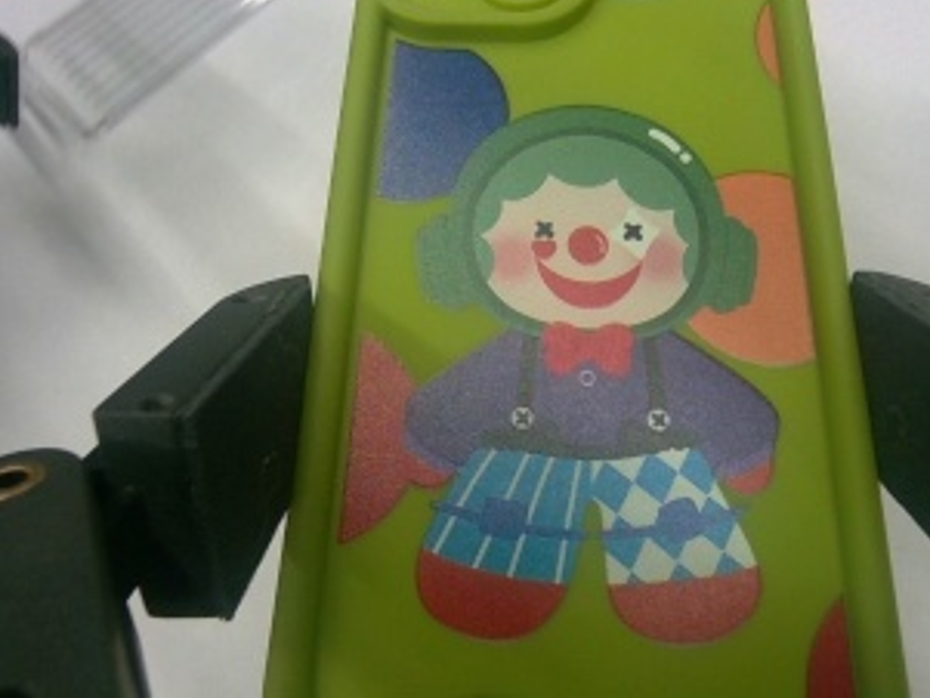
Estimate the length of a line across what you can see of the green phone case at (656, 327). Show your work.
True span ≈ 6.8 cm
Edges: (316, 327), (851, 327)
Apparent span = 851 - 316 = 535 px
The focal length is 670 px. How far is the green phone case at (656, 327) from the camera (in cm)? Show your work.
Depth = focal length · true span / apparent span = 670 · 6.8 / 535 = 8.5 cm
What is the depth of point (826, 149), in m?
0.094
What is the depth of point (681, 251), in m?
0.090
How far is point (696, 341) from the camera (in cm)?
8.5
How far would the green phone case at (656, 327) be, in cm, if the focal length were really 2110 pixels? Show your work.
Depth = focal length · true span / apparent span = 2110 · 6.8 / 535 = 26.8 cm
